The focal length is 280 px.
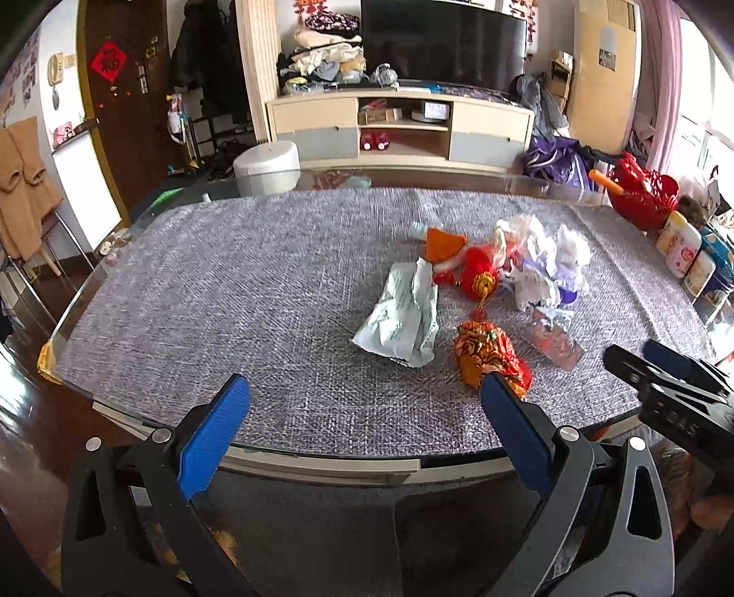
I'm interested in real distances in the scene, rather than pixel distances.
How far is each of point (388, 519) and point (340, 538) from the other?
0.324ft

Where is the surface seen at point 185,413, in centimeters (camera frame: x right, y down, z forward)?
(-15.4, 9.8, 18.7)

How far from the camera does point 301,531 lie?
383mm

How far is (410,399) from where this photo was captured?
202 millimetres

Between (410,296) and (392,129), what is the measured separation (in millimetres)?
1597

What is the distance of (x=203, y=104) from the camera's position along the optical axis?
1.39 metres

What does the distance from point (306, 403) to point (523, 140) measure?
1.70 meters

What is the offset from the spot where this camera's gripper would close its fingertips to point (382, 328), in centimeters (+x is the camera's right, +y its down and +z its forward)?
(1.2, -0.8, 10.0)

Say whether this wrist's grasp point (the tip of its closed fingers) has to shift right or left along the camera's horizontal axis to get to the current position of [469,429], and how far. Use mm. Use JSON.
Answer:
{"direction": "right", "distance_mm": 74}

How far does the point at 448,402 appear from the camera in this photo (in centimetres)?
19.7

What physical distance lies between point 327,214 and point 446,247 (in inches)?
7.27

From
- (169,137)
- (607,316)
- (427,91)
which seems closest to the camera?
(607,316)

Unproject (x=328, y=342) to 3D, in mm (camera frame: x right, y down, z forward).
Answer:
(-35, 40, 241)

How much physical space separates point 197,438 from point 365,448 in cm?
13.7

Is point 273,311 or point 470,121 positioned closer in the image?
point 273,311

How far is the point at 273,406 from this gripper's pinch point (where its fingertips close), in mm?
111

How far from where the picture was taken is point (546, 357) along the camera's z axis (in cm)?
21.8

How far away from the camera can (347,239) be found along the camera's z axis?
1.132 ft

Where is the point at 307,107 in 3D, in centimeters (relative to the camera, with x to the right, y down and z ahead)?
(-32.4, -99.4, 123.1)

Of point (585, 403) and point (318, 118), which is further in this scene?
point (318, 118)

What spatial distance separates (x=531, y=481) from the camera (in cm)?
6.1

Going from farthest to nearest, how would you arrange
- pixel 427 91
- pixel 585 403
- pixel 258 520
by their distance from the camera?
pixel 427 91, pixel 258 520, pixel 585 403

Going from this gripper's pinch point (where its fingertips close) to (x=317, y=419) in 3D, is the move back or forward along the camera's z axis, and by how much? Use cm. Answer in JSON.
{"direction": "forward", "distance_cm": 6.0}

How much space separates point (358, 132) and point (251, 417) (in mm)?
1514

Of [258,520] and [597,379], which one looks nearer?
[597,379]

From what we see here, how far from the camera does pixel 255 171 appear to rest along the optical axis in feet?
3.49

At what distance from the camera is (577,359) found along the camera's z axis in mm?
195
